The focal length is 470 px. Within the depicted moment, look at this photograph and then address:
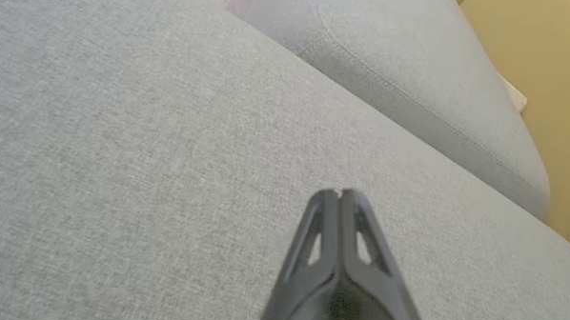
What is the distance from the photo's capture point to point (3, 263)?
16.4cm

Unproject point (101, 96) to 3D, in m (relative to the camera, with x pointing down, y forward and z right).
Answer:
(-0.031, 0.236, -0.088)

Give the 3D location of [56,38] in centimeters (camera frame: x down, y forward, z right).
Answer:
(-6.2, 24.8, -11.5)

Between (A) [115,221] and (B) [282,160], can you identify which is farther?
(B) [282,160]

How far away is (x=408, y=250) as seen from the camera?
29.3cm

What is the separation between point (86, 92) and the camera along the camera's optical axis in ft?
0.76

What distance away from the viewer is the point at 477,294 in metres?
0.30

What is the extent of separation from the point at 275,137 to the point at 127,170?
0.344ft

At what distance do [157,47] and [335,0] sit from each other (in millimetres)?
457

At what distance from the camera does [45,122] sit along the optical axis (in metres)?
0.21

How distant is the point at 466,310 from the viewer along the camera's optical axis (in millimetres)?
286

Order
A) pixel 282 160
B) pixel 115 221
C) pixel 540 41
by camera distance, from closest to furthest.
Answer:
pixel 115 221 → pixel 282 160 → pixel 540 41

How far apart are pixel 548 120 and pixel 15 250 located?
1026mm

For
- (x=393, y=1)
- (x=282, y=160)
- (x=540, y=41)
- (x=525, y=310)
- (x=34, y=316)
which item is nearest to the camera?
(x=34, y=316)

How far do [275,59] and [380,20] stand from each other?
0.37 meters

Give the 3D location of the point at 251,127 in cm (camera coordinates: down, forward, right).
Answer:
(-2.0, 28.9, -2.0)

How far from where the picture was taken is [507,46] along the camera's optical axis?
122.3cm

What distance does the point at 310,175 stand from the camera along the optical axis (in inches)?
11.32

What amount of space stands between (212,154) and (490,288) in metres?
0.22

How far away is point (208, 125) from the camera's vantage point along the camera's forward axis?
267mm

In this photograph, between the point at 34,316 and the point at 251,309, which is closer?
the point at 34,316

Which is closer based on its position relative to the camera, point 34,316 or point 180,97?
point 34,316
